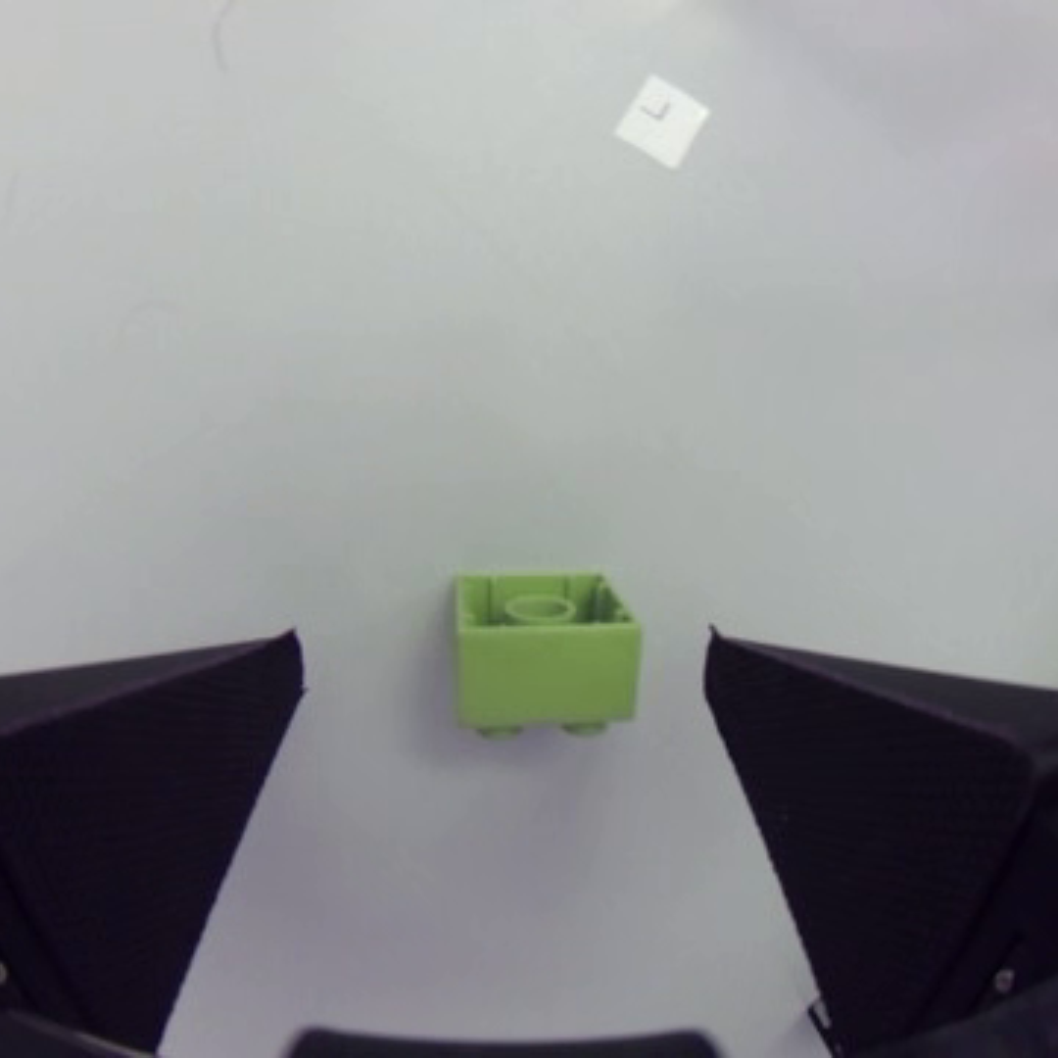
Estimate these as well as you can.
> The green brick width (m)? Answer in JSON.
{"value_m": 0.031}
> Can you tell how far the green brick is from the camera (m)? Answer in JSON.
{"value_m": 0.108}
